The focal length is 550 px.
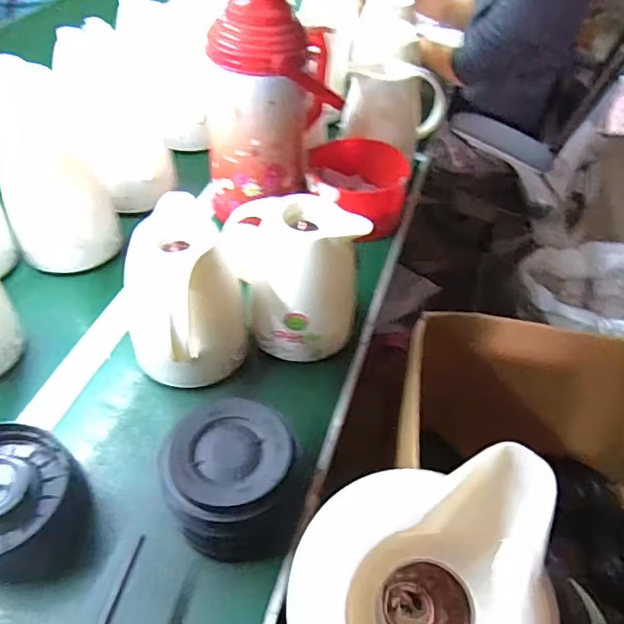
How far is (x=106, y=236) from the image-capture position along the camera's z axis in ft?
2.74

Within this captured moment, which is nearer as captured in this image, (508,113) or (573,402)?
(573,402)

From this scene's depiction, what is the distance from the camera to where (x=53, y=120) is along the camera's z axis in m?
0.92

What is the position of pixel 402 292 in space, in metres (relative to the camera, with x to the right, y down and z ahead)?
(0.207, -0.046, 1.269)

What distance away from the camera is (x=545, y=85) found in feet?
4.51

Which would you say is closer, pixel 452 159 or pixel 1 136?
pixel 1 136

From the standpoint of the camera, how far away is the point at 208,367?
26.29 inches

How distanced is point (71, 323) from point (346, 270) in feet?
1.50

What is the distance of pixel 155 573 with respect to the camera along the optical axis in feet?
1.73

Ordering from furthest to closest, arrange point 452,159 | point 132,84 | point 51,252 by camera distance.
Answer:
point 452,159
point 132,84
point 51,252

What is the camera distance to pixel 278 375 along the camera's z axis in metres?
0.73

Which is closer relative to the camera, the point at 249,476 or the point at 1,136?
the point at 249,476

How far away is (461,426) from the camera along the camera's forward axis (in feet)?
3.47

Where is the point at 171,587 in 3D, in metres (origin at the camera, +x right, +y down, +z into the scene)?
(-0.135, 0.265, 0.531)

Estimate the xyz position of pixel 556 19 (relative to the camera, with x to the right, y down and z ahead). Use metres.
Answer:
(0.562, -0.671, 1.270)

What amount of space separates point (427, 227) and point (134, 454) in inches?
51.72

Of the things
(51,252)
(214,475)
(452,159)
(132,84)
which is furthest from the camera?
(452,159)

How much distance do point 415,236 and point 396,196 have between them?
2.708 ft

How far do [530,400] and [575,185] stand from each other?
2.795ft

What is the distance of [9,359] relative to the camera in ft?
2.29

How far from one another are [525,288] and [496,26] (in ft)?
2.02

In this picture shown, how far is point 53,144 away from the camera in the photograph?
36.30 inches

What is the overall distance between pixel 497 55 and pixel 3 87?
1044 millimetres
